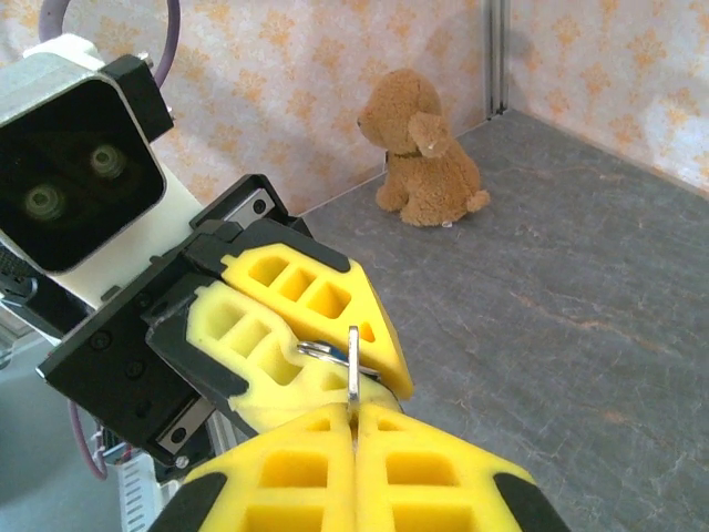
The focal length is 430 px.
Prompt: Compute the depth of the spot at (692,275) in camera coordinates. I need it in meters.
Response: 0.525 m

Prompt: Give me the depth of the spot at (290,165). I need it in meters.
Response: 0.805 m

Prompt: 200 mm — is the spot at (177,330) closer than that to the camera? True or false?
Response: true

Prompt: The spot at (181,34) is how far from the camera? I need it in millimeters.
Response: 606 mm

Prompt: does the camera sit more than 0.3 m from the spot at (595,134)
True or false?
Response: true

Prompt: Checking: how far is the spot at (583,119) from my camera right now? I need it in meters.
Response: 0.756 m

